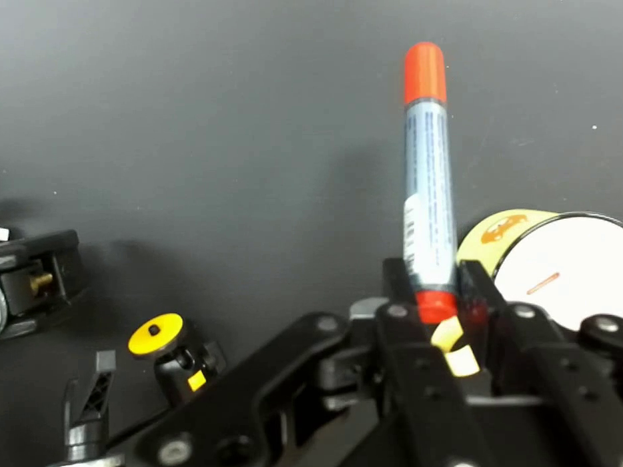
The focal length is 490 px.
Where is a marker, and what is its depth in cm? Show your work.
Location: (429, 218)
Edges: (406, 183), (450, 182)
Span in pixels = √((450 - 406)² + (183 - 182)²) = 44 px
Physical span ≈ 1.6 cm
Depth = focal length × physical span / span in pixels = 490 × 1.6 / 44 = 17.8 cm
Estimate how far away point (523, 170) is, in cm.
33.6
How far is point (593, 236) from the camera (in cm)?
26.3
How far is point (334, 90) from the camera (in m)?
0.32
